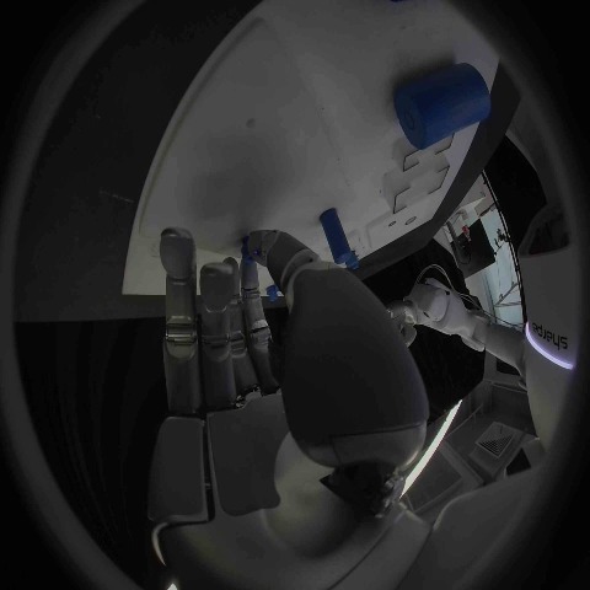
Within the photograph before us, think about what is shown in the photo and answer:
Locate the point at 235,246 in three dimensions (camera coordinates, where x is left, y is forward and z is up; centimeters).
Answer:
(4.7, 13.5, 3.3)

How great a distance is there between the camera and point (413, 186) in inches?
4.86

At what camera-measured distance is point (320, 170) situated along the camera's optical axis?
0.09m

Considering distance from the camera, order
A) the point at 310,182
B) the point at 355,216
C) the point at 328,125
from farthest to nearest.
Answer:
1. the point at 355,216
2. the point at 310,182
3. the point at 328,125

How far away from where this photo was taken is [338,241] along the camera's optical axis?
0.13 metres

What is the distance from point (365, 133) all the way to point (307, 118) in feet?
0.18

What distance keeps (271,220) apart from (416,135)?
110 millimetres

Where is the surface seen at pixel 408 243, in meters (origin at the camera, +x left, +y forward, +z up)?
(-0.369, 0.432, 0.126)

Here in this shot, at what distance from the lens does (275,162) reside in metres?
0.08

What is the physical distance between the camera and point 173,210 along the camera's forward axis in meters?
0.08

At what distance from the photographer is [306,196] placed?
112 millimetres

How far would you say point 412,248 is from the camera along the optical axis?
1.727ft

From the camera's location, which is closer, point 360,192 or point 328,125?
point 328,125

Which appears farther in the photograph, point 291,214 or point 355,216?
point 355,216

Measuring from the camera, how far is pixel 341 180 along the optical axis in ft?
0.35

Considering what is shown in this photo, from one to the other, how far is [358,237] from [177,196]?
23.8 cm

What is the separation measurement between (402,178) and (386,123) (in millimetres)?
54

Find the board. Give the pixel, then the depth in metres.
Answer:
(295,134), 0.068 metres
